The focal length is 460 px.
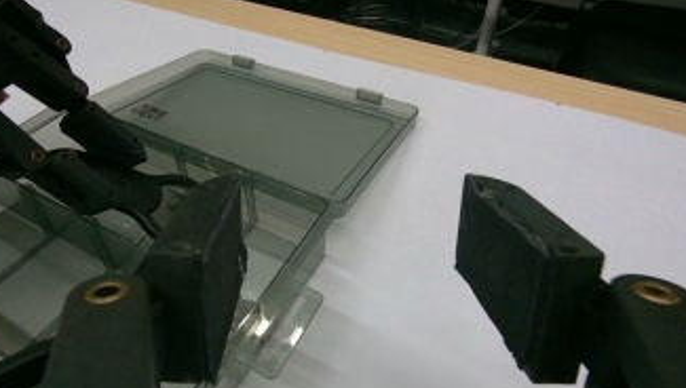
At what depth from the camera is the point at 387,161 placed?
0.299 m

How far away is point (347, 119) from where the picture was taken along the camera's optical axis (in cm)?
34.2

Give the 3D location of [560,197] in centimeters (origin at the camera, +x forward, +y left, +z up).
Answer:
(29.1, -13.3, -0.2)

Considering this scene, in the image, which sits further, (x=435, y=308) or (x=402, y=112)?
(x=402, y=112)

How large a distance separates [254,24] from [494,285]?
0.480 m

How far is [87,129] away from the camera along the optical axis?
0.718 feet

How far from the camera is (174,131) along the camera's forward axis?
322 mm

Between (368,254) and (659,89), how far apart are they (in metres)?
0.826

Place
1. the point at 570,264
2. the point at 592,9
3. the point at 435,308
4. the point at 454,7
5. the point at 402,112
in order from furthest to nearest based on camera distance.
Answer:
the point at 454,7, the point at 592,9, the point at 402,112, the point at 435,308, the point at 570,264

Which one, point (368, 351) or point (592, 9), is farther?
point (592, 9)

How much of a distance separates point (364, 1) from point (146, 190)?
1945mm

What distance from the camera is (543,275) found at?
73 mm

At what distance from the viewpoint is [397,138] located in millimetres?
308

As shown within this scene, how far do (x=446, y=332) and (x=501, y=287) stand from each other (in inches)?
5.85

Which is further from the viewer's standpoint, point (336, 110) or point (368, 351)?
point (336, 110)

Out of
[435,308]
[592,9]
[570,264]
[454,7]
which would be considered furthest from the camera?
[454,7]

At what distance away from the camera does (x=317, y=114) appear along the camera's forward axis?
343 mm

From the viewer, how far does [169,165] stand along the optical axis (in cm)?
26.9

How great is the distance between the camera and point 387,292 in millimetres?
239

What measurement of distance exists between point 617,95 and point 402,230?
282mm

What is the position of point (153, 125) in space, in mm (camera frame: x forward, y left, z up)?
(311, 133, 48)

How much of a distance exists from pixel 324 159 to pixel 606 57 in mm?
805

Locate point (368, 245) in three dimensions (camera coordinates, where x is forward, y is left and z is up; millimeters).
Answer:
(260, -14, -29)
